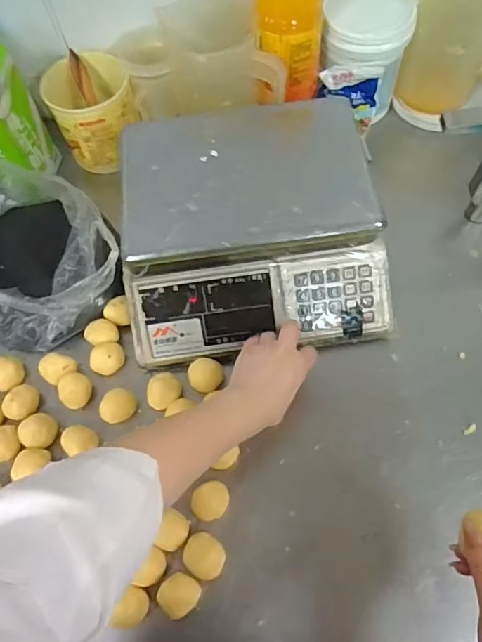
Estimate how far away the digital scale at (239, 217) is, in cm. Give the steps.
Endpoints: (120, 248), (384, 214)
Physical size ≈ 35.1 cm
Size in the image = sqrt((384 - 120)^2 + (248 - 214)^2) = 266 px
Focal length ≈ 490 px
Depth = focal length * physical size / size in the image = 490 * 35.1 / 266 = 64.7 cm
